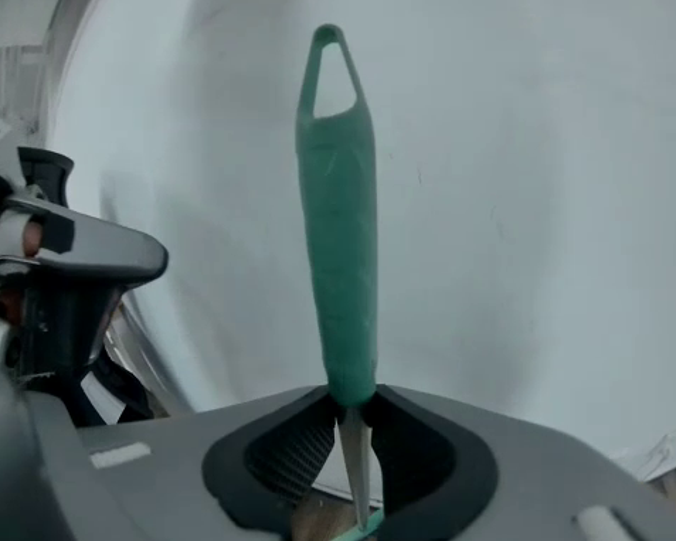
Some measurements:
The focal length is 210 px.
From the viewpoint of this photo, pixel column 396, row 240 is 20.0 centimeters away.
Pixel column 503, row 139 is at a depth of 13.3 centimeters.
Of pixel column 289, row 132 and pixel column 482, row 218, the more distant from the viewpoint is pixel column 289, row 132.
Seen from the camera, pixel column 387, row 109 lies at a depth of 16.0 centimeters.
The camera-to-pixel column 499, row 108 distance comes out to 12.5 centimeters.
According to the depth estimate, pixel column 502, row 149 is 13.7 centimeters from the camera.
